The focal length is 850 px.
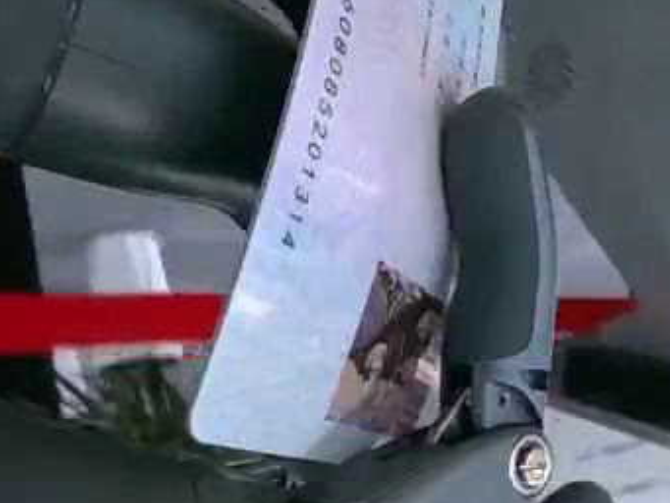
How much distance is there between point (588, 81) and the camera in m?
1.120

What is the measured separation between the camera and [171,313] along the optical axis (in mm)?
821

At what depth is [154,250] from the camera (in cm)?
314.3

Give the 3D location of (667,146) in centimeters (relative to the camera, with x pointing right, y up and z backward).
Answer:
(44.1, 14.1, -108.8)

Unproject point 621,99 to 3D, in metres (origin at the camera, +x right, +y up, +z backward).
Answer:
(0.377, 0.200, -1.086)

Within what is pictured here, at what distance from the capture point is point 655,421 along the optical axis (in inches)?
33.27

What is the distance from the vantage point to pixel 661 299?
3.300 feet

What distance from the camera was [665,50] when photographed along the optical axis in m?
1.181

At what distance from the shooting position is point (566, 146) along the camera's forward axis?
1.143m

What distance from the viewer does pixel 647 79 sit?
113.5 cm

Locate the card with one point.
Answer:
(354, 156)
